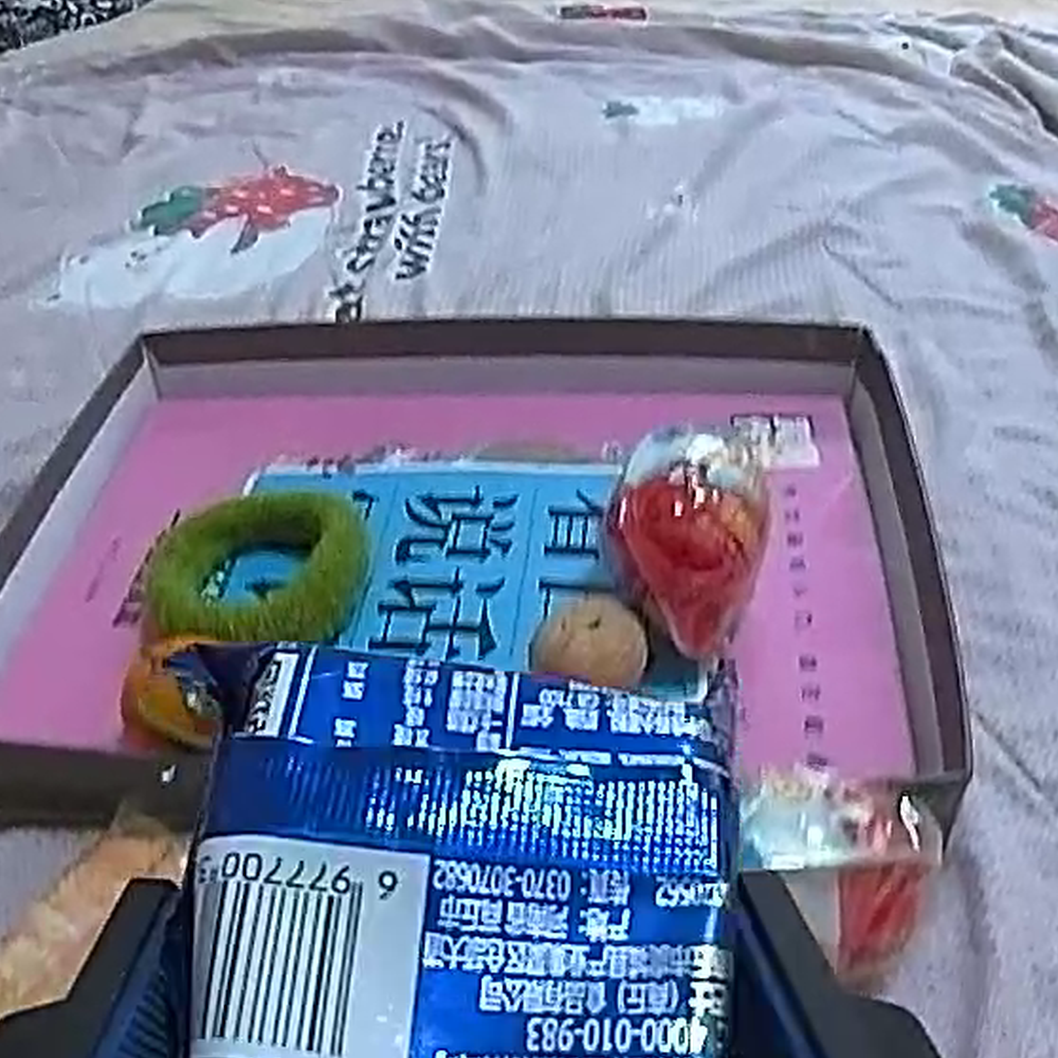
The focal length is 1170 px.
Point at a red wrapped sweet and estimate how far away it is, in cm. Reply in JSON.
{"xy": [691, 535], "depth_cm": 32.1}
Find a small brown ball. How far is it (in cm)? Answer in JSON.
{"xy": [588, 643], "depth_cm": 31.8}
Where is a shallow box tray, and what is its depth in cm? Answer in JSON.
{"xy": [926, 583], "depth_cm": 32.7}
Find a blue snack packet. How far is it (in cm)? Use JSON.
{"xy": [459, 905], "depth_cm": 10.1}
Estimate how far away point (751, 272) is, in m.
0.518
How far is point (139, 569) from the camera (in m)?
0.400
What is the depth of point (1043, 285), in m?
0.481
